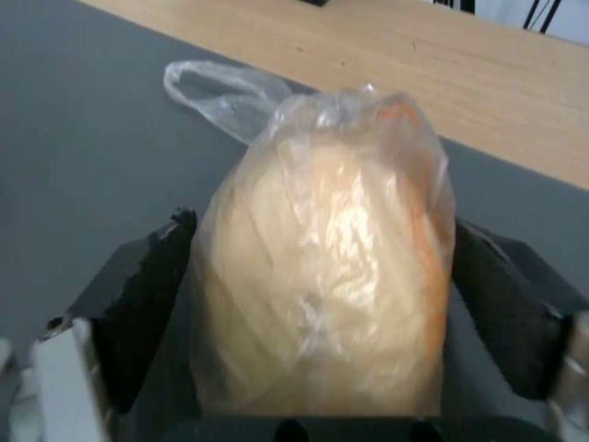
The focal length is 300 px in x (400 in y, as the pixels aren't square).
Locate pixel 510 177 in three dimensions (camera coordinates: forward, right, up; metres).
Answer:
(0.160, 0.116, 0.018)

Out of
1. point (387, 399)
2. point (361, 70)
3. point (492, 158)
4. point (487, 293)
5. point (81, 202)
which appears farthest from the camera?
point (361, 70)

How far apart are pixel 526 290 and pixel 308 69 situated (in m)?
0.168

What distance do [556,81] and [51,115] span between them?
13.83 inches

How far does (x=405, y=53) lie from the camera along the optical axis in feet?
0.791

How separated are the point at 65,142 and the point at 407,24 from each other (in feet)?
0.911

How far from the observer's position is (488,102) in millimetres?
207

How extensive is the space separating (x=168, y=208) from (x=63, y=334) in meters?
0.065

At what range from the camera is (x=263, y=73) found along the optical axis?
0.190 metres

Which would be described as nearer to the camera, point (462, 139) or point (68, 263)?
point (68, 263)

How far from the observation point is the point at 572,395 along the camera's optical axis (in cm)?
7.1

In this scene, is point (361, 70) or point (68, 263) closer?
point (68, 263)

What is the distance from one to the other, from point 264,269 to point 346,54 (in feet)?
0.619

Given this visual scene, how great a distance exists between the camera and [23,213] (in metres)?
0.120

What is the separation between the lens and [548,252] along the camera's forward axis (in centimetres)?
13.3

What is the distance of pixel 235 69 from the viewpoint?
191 mm

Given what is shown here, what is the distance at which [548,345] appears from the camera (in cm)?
7.3

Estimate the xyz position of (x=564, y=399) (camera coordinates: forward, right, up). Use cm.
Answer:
(7.2, 6.5, -3.3)

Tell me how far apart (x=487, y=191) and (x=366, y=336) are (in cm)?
11.8

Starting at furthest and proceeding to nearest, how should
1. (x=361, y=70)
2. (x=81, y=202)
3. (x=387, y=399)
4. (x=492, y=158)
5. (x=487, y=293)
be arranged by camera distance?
1. (x=361, y=70)
2. (x=492, y=158)
3. (x=81, y=202)
4. (x=487, y=293)
5. (x=387, y=399)

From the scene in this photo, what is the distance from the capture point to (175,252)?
10.5cm

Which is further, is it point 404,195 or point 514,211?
point 514,211

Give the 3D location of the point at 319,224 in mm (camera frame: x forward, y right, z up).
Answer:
(77, 6, -1)
